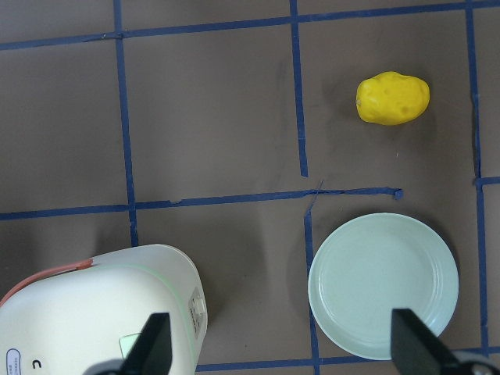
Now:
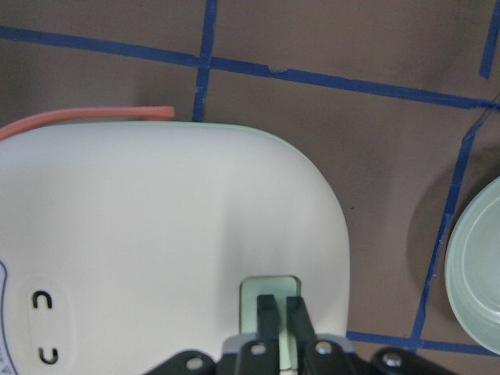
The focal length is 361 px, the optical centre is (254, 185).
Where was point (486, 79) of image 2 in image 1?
[306, 177]
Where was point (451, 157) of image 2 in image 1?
[300, 229]
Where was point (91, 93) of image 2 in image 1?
[69, 239]
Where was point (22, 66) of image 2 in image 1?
[28, 232]
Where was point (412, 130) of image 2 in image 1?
[269, 218]
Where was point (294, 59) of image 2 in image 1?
[184, 193]
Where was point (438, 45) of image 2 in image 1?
[270, 164]
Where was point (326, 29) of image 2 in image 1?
[198, 171]
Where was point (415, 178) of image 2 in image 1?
[280, 248]
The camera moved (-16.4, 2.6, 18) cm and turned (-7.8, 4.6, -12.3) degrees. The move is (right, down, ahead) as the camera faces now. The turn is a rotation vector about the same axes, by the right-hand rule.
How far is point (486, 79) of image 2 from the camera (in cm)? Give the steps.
In image 1: (306, 177)
Lens distortion: small
Corrected for the turn = (306, 177) rotated by (7.8, -4.6, 12.3) degrees = (283, 136)
Parallax in x = 283 − 486 = -203 px
Pixels from centre = 283 − 254 = 29 px
Depth = (focal length × move right − pixels from centre × move ahead) ÷ parallax = (361 × (-16.4) − 29 × 18) ÷ (-203) = (-5920.4 − 522) ÷ (-203) = -6442.4 ÷ (-203) = 31.7 cm
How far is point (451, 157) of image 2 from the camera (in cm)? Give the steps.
In image 1: (300, 229)
Lens distortion: small
Corrected for the turn = (300, 229) rotated by (7.8, -4.6, 12.3) degrees = (266, 185)
Parallax in x = 266 − 451 = -185 px
Pixels from centre = 266 − 254 = 12 px
Depth = (focal length × move right − pixels from centre × move ahead) ÷ parallax = (361 × (-16.4) − 12 × 18) ÷ (-185) = (-5920.4 − 216) ÷ (-185) = -6136.4 ÷ (-185) = 33.2 cm
